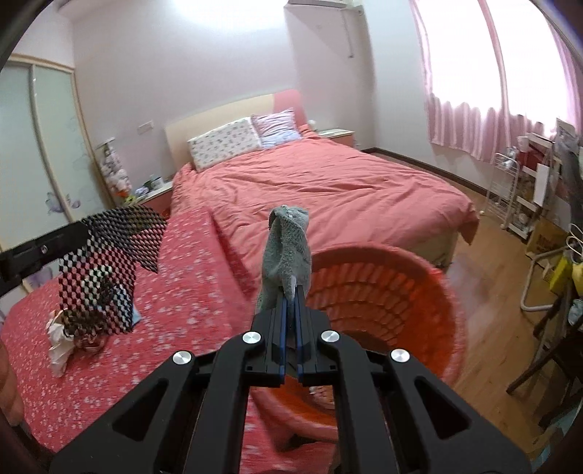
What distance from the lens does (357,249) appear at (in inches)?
13.02

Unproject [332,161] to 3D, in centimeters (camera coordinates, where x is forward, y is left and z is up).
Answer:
(142.5, -26.9, 50.8)

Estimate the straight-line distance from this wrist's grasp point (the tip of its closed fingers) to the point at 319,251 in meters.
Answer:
0.213

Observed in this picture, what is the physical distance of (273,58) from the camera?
185.9cm

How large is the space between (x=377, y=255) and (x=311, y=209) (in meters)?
0.653

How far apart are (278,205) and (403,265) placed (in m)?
0.792

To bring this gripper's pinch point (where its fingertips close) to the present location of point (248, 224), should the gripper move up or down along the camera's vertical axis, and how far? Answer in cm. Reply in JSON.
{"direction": "up", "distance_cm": 9.0}

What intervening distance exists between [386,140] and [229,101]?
2041 mm

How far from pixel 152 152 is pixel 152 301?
2211 millimetres

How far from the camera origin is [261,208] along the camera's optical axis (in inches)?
40.89

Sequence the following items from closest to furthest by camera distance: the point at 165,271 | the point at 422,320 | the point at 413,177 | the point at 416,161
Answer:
1. the point at 422,320
2. the point at 165,271
3. the point at 413,177
4. the point at 416,161

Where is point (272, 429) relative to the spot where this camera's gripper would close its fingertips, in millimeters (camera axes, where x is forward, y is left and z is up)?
(27, 20, -146)

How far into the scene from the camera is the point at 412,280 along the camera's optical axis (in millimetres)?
290

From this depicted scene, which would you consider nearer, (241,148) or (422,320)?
(422,320)

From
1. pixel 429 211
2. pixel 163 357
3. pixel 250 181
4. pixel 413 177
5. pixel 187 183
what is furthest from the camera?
pixel 187 183

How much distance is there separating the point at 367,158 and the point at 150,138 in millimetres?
2042

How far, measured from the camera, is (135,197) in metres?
1.838

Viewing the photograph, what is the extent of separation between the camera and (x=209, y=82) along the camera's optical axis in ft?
5.777

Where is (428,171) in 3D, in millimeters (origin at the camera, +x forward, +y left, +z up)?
(2181, -1583, 769)

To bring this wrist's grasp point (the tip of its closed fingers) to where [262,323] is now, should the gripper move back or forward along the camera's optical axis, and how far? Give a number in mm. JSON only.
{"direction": "back", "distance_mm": 39}

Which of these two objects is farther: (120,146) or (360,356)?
(120,146)

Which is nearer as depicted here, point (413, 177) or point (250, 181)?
point (413, 177)

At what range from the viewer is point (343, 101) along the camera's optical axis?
240.7 centimetres

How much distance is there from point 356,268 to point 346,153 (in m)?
1.386

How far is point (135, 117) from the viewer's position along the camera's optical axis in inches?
63.28

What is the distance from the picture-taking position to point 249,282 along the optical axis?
1.981 feet

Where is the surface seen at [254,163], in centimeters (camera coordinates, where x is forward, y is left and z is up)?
(173.0, 30.0, 59.9)
